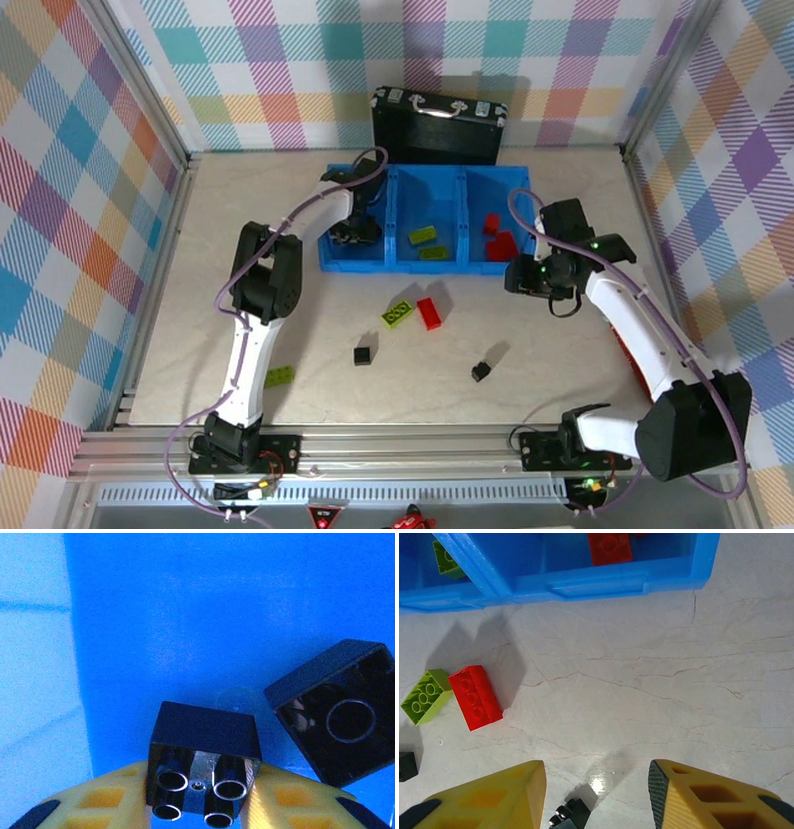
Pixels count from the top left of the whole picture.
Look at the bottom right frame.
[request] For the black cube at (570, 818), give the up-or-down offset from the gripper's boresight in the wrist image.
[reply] 146 mm down.
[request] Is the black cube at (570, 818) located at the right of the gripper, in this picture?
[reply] No.
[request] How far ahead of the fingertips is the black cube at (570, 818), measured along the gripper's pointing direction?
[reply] 81 mm.
